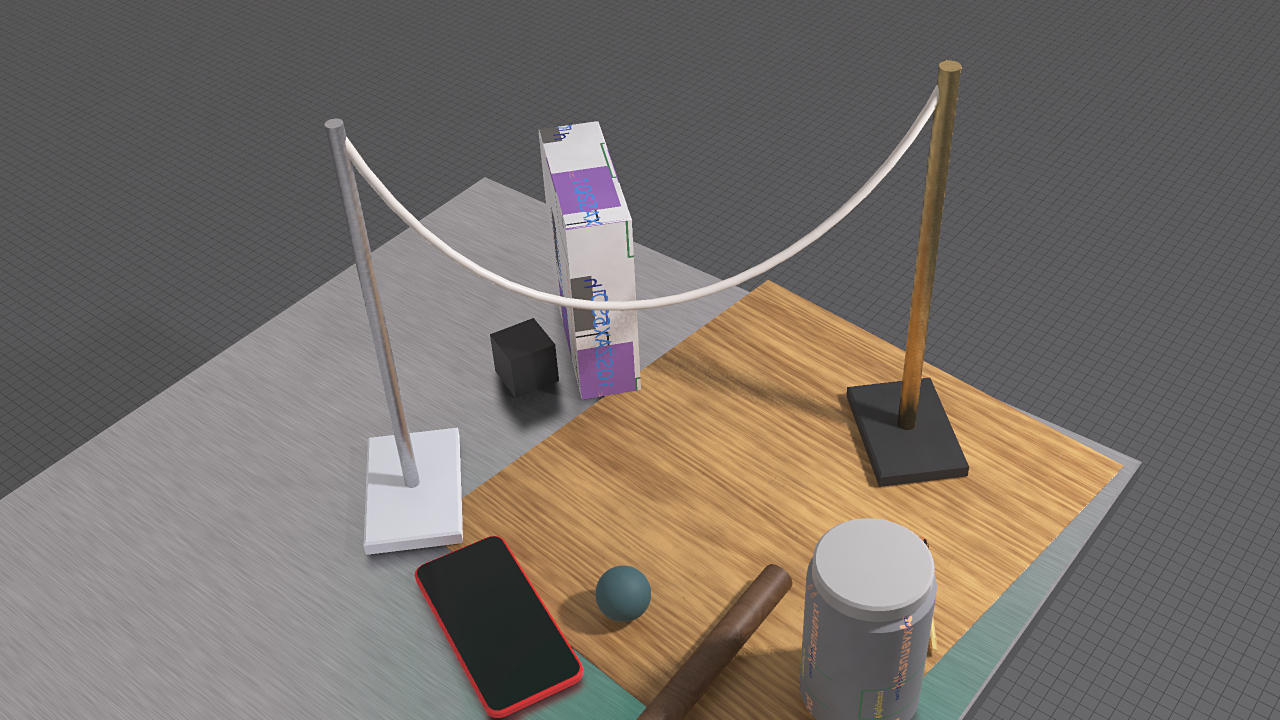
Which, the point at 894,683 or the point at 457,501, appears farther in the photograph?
the point at 457,501

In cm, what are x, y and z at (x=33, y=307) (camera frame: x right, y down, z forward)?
(-111.4, -9.6, 247.4)

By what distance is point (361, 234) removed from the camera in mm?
961

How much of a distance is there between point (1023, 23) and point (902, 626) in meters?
2.571

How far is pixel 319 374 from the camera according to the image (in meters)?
1.270

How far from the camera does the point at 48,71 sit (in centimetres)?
315.8

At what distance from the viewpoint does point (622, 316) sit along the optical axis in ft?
3.846

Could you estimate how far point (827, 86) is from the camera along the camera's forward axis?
295.8 centimetres

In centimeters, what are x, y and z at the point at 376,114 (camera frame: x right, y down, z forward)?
(-57.7, -53.7, 294.7)

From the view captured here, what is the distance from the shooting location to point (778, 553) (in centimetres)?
108.0

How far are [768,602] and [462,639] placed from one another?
9.17 inches

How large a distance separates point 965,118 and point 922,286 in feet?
6.208

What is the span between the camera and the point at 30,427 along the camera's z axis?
222.8cm

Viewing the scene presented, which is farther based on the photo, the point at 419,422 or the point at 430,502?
the point at 419,422

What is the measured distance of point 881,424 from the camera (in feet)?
3.822

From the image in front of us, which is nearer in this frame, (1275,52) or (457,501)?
(457,501)

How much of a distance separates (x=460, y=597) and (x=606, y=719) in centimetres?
15.8
